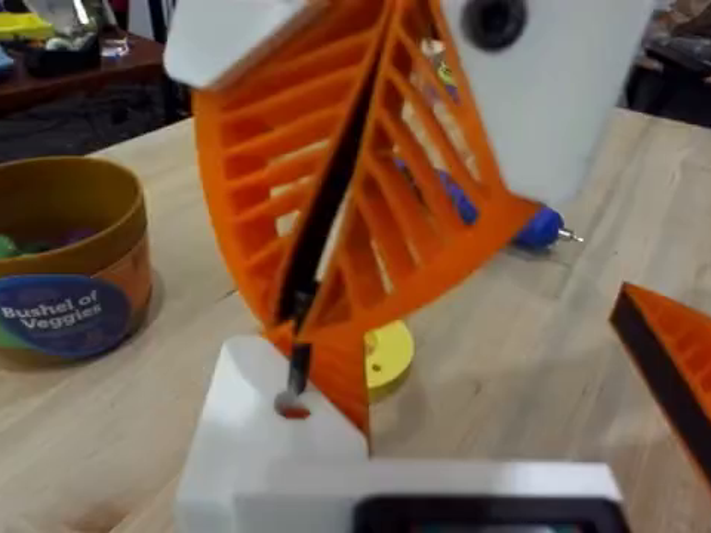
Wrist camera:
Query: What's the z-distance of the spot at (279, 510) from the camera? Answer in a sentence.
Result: The spot at (279, 510) lies at roughly 3.9 inches from the camera.
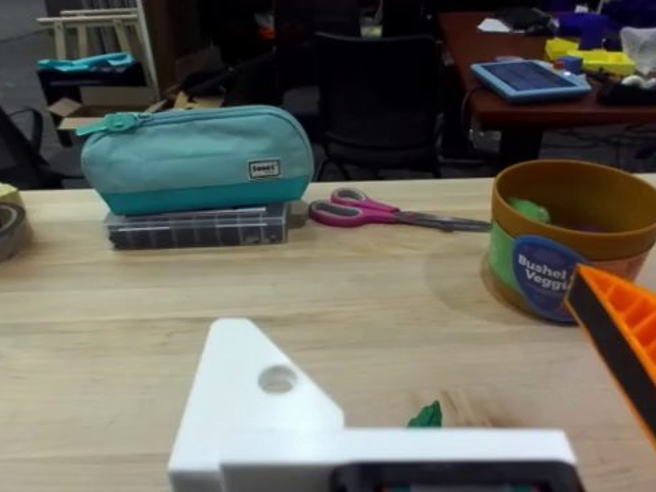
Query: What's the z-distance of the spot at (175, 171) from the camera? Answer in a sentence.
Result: The spot at (175, 171) lies at roughly 22.3 inches from the camera.
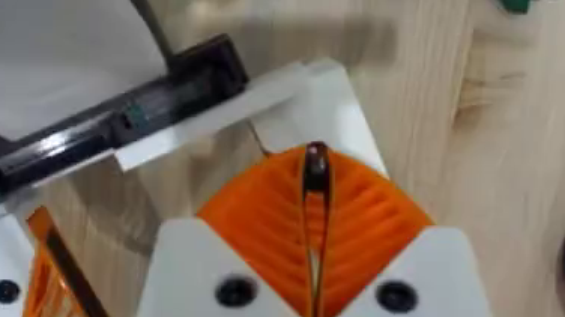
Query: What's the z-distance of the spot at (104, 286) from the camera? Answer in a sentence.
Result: The spot at (104, 286) lies at roughly 15.9 inches from the camera.
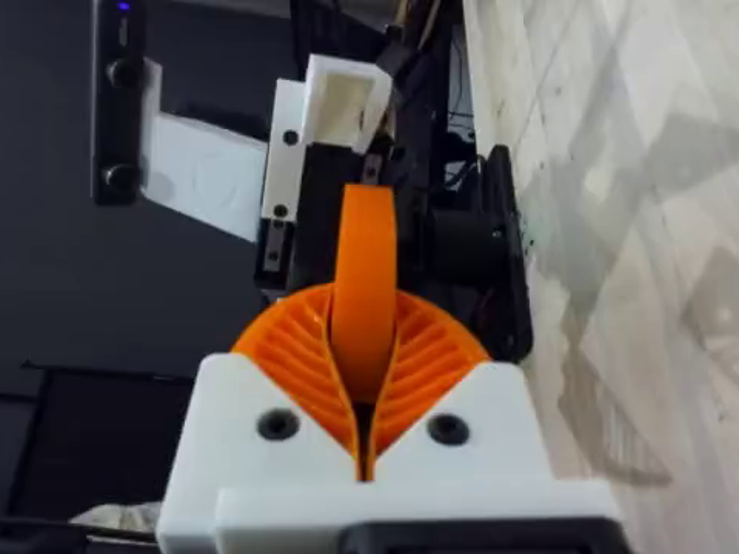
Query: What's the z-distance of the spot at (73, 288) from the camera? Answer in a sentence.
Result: The spot at (73, 288) lies at roughly 86.7 inches from the camera.
